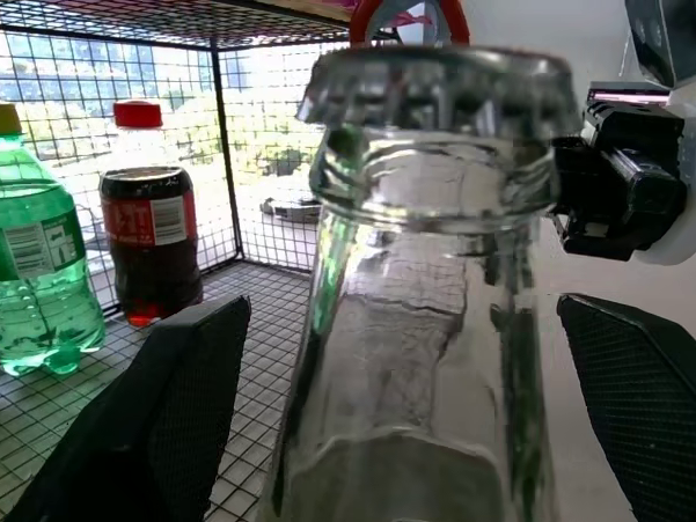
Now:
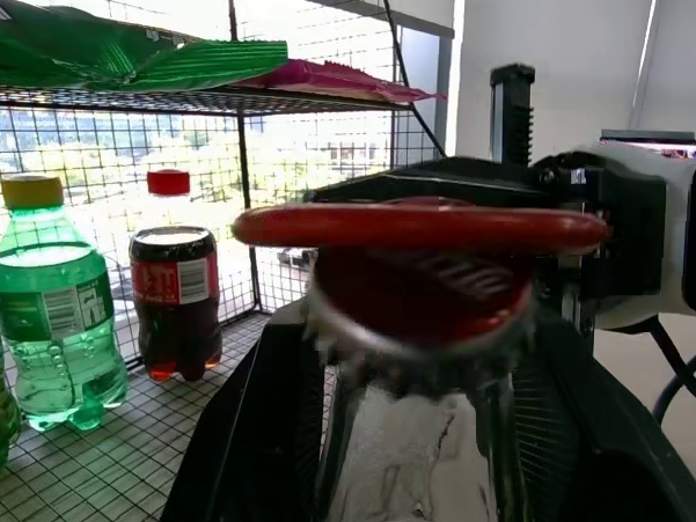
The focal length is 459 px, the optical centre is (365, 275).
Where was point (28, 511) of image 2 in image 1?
[5, 450]
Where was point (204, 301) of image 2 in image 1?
[181, 242]
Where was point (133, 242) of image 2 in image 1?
[103, 180]
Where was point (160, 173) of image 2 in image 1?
[129, 104]
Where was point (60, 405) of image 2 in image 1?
[34, 348]
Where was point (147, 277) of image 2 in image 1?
[119, 216]
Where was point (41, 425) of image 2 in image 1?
[15, 369]
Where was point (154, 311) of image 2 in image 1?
[129, 254]
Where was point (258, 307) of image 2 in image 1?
[241, 255]
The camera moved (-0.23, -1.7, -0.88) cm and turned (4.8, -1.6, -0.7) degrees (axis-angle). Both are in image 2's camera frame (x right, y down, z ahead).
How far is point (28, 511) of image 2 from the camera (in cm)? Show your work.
Match in image 1: (5, 450)
Lens distortion: too large to triangulate
Depth by eye ~ 23.4 cm
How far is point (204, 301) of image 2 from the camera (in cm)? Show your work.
Match in image 1: (181, 242)
Lens distortion: small
Corrected for the turn = (181, 242) rotated by (-4.8, 1.6, 0.7) degrees = (196, 279)
Shift in y = 279 - 301 = -22 px
Pixels from centre = 279 - 275 = 4 px
Depth = (focal length * move down - pixels from centre * move ahead) / shift = (459 * (-1.7) - 4 * (-0.88)) / (-22) = (-780.3 - (-3.52)) / (-22) = -776.78 / (-22) = 35.3 cm
